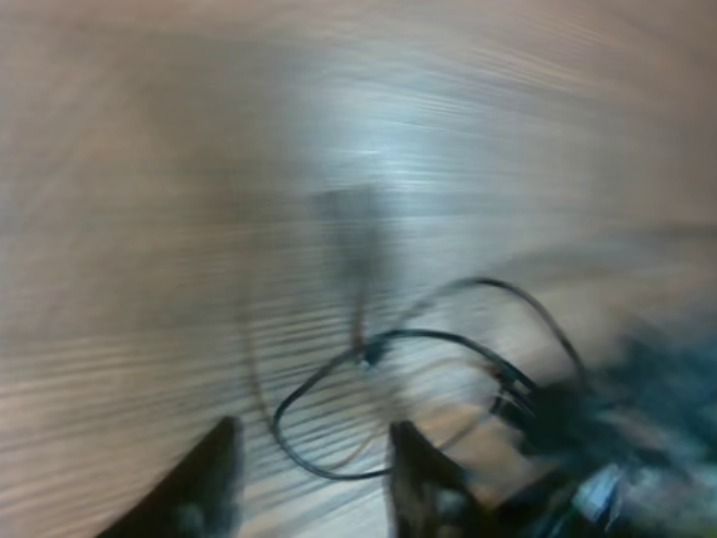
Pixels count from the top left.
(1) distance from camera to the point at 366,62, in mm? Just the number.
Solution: 229
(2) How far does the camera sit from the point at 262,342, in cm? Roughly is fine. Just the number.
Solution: 23
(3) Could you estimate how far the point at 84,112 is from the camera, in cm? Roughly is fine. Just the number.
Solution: 16
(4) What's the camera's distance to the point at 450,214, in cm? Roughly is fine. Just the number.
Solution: 29
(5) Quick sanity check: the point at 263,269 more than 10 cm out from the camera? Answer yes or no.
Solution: Yes
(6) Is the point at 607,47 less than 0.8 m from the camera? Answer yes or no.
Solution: Yes
